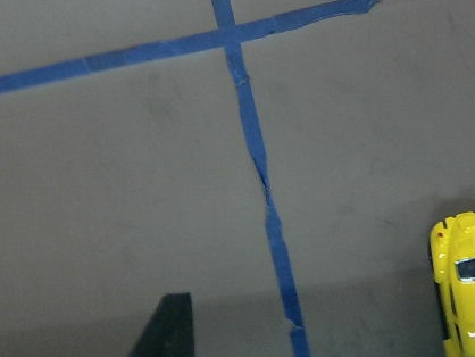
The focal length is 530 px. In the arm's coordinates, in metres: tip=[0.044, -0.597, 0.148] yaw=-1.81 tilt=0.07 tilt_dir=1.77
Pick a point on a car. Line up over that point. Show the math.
Car: at (474, 249)
Spot straight below the gripper: (348, 184)
Error right in the image ≈ 0.065 m
Error up in the image ≈ -0.026 m
Image right, in the arm's axes = (cos(yaw), sin(yaw)) = (cos(-1.81), sin(-1.81)) = (-0.237, -0.972)
Image up, in the arm's axes = (-sin(yaw), cos(yaw)) = (0.972, -0.237)
Move = error right · image right + error up · image up = 0.065 · (-0.237, -0.972) + (-0.026) · (0.972, -0.237) = (-0.041, -0.057) m
Target = tip + move = (0.044, -0.597) + (-0.041, -0.057) = (0.003, -0.654) m
Distance to move = √((-0.041)² + (-0.057)²) = 0.070 m
Lined up before the move (within 0.02 m)? 0.070 ≥ 0.02, so no
